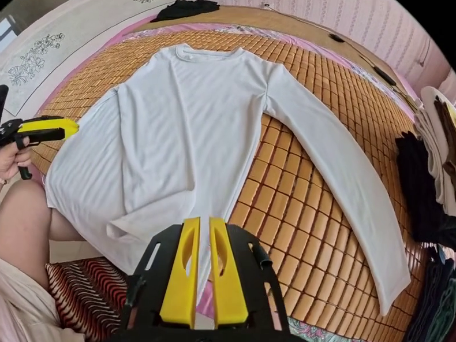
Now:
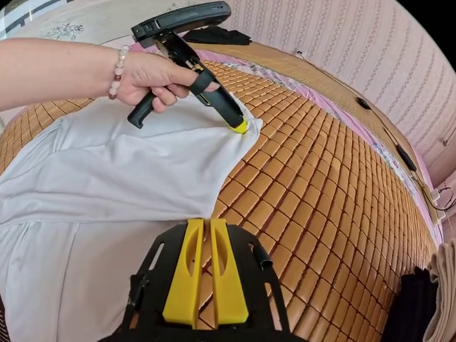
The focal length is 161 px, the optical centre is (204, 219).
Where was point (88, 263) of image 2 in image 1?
[210, 146]
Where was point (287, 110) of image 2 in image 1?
[281, 54]
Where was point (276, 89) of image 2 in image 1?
[267, 41]
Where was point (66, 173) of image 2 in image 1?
[153, 112]
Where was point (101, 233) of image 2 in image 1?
[211, 129]
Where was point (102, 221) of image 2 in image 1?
[208, 124]
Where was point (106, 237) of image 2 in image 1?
[216, 130]
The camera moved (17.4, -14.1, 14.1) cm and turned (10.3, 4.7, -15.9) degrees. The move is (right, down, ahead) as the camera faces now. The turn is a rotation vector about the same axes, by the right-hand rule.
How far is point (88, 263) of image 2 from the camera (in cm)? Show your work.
Same point in image 1: (210, 146)
Lens distortion: too large to triangulate
Depth ~ 18.0 cm
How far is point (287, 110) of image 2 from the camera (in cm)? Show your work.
Same point in image 1: (281, 54)
Lens distortion: too large to triangulate
Depth ~ 34.8 cm
